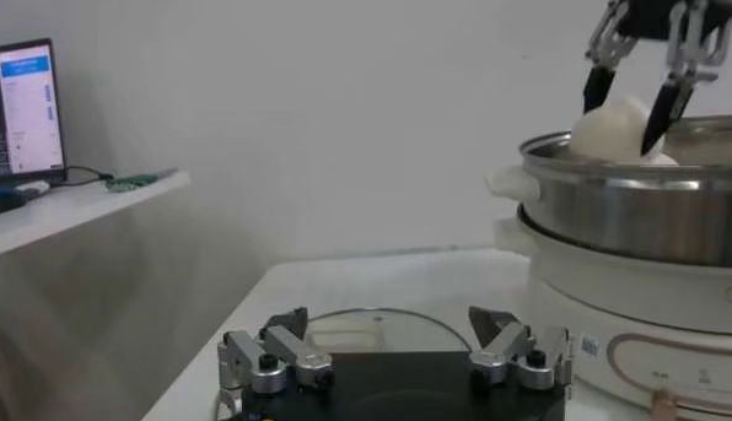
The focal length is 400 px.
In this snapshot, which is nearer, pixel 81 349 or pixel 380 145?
pixel 380 145

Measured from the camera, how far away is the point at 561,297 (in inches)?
14.97

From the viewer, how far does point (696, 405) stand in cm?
31.0

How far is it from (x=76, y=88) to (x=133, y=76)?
0.128 meters

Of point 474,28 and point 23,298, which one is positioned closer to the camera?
point 474,28

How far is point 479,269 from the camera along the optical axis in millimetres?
663

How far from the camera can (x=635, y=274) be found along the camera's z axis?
31.1 cm

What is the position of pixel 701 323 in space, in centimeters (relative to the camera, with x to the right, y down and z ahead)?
(25.0, 8.4, 29.4)

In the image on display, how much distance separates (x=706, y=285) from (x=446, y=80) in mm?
497

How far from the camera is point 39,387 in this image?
101.1 centimetres

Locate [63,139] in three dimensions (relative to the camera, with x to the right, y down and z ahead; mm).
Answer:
(-559, -131, 744)

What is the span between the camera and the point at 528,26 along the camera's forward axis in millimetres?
643

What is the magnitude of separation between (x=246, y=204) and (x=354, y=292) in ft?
0.998

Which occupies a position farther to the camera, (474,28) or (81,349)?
(81,349)

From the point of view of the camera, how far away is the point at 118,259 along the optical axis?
87.4cm

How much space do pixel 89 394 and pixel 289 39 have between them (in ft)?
3.238

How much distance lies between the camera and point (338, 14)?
0.681m
